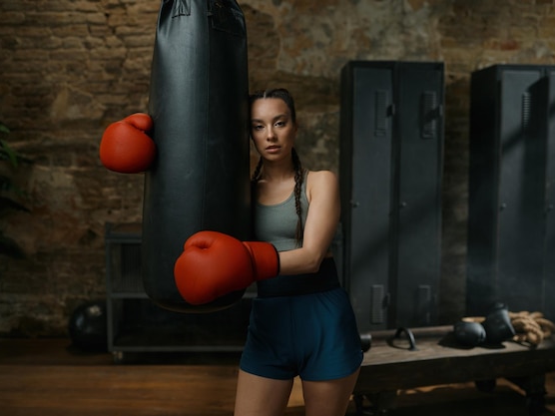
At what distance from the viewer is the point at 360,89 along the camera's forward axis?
3822 millimetres

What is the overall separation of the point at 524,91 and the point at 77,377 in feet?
11.0

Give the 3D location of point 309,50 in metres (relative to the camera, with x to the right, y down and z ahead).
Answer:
(0.24, -1.15, 4.17)

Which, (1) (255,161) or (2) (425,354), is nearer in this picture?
(2) (425,354)

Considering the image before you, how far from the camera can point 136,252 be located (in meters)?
3.87

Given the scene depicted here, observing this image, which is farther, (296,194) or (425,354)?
(425,354)

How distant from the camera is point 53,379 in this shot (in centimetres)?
340

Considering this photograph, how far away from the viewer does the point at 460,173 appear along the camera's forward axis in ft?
13.9

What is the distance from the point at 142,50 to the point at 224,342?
2.14m

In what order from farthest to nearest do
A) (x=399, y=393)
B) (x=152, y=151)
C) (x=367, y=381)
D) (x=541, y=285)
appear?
(x=541, y=285), (x=399, y=393), (x=367, y=381), (x=152, y=151)

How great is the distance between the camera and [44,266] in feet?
13.9

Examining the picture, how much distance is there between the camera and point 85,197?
4.21 metres

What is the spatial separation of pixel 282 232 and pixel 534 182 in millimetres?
2860

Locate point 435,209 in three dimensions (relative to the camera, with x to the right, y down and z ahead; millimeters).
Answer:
(1084, 14, 3908)

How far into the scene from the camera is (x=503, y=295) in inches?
152

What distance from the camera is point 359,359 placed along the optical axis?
158cm

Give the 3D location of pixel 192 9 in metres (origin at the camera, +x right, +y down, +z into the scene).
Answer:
(-0.19, -0.45, 1.31)

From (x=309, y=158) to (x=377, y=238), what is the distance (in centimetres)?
80

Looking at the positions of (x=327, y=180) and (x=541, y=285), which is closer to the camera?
(x=327, y=180)

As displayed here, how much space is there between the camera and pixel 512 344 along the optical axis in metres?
2.87

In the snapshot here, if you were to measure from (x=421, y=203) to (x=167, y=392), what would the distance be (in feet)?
6.69

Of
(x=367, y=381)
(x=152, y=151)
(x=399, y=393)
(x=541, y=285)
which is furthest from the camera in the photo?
(x=541, y=285)

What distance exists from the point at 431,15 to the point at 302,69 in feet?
3.37
